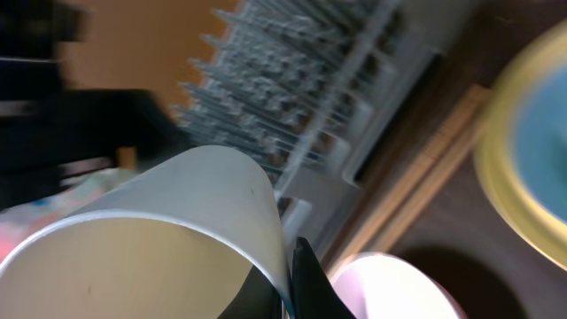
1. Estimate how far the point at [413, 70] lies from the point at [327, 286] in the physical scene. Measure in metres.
Best guess: 0.251 metres.
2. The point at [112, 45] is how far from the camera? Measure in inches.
It's about 26.4 inches away.
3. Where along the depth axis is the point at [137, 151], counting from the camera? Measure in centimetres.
The depth is 21.3 centimetres.
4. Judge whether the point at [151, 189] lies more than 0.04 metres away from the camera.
yes
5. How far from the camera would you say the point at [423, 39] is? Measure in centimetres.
Roughly 25.1 centimetres.
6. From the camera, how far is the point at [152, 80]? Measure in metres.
Close to 0.744 metres.
